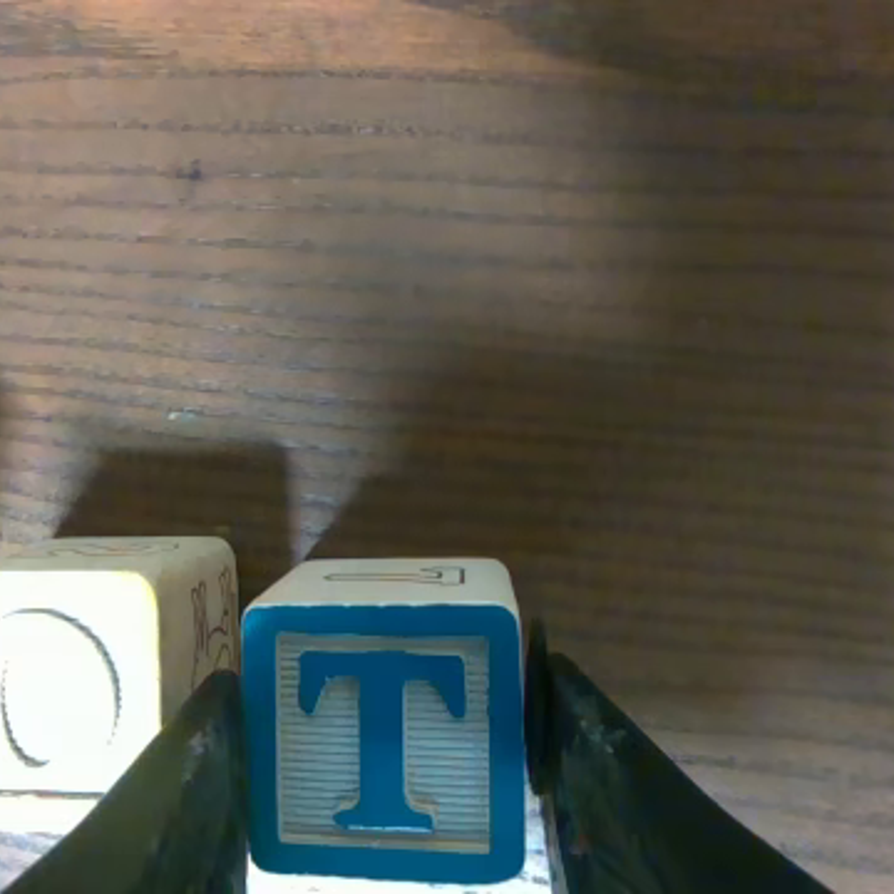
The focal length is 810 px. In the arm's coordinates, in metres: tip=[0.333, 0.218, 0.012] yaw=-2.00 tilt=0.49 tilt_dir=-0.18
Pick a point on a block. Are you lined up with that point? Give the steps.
Block: pixel (383, 636)
Where the gripper would land: (370, 739)
Offset right in the picture ≈ 0.003 m
Offset up in the picture ≈ 0.013 m
Picture right, in the arm's axes = (cos(yaw), sin(yaw)) = (cos(-2.00), sin(-2.00)) = (-0.416, -0.909)
Picture up, in the arm's axes = (-sin(yaw), cos(yaw)) = (0.909, -0.416)
Move = offset right × picture right + offset up × picture up = 0.003 × (-0.416, -0.909) + 0.013 × (0.909, -0.416) = (0.011, -0.008) m
New position = tip + move = (0.333, 0.218) + (0.011, -0.008) = (0.344, 0.210) m
Distance to move = √(0.011² + (-0.008)²) = 0.014 m
Lined up (within 0.02 m)? 0.014 < 0.02, so yes
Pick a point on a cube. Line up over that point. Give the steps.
Cube: pixel (78, 624)
Where the gripper would land: (370, 739)
Offset right in the picture ≈ -0.032 m
Offset up in the picture ≈ 0.014 m
Picture right, in the arm's axes = (cos(yaw), sin(yaw)) = (cos(-2.00), sin(-2.00)) = (-0.416, -0.909)
Picture up, in the arm's axes = (-sin(yaw), cos(yaw)) = (0.909, -0.416)
Move = offset right × picture right + offset up × picture up = -0.032 × (-0.416, -0.909) + 0.014 × (0.909, -0.416) = (0.026, 0.023) m
New position = tip + move = (0.333, 0.218) + (0.026, 0.023) = (0.359, 0.241) m
Distance to move = √(0.026² + 0.023²) = 0.035 m
Lined up already (within 0.02 m)? 0.035 ≥ 0.02, so no
